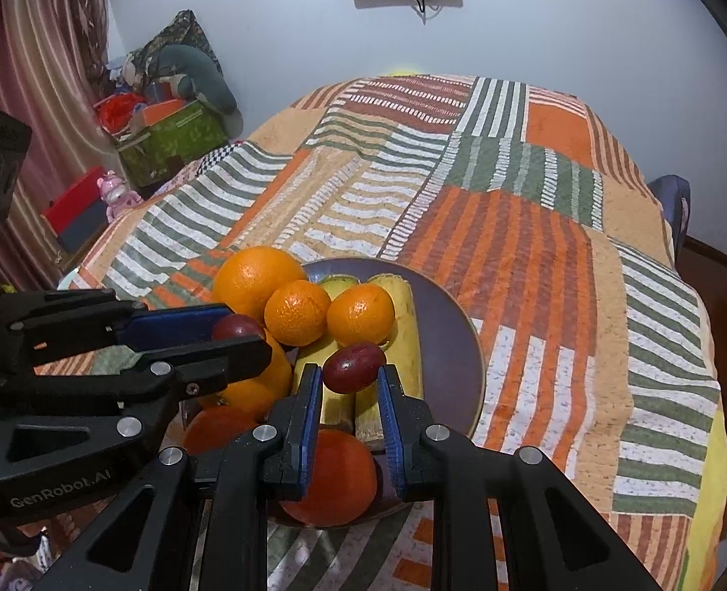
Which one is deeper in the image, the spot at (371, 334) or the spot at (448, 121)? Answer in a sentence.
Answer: From the camera's viewpoint, the farther of the spot at (448, 121) and the spot at (371, 334) is the spot at (448, 121).
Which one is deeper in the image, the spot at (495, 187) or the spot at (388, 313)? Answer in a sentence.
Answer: From the camera's viewpoint, the farther of the spot at (388, 313) and the spot at (495, 187) is the spot at (495, 187).
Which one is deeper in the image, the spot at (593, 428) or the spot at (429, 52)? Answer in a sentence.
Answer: From the camera's viewpoint, the farther of the spot at (429, 52) and the spot at (593, 428) is the spot at (429, 52).
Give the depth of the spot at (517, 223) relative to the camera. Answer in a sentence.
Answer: Judging by eye, the spot at (517, 223) is 10.4 inches from the camera.
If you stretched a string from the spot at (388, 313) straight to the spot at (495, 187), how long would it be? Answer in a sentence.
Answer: A string stretched from the spot at (388, 313) to the spot at (495, 187) would measure 9.8 inches.
